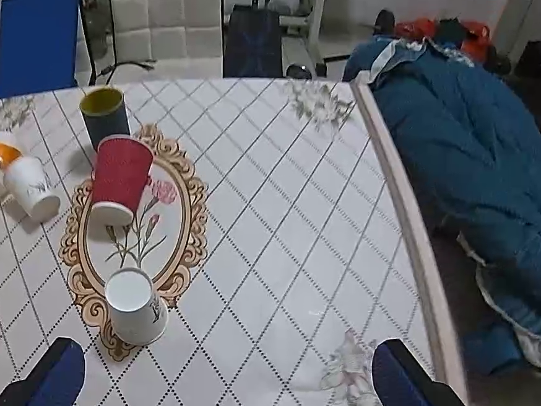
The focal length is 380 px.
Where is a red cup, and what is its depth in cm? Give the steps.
Pixel: (124, 160)
Opposite edges: (105, 224), (129, 137)
Apparent span = √((129 - 105)² + (224 - 137)²) = 90 px
Actual span ≈ 13.3 cm
Depth = focal length × actual span / apparent span = 380 × 13.3 / 90 = 56.2 cm
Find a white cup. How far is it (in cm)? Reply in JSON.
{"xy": [138, 314], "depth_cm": 40.4}
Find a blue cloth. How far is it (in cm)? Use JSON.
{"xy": [478, 160], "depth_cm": 115.1}
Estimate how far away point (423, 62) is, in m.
1.465
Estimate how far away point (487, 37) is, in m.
1.882
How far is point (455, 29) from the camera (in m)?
1.872
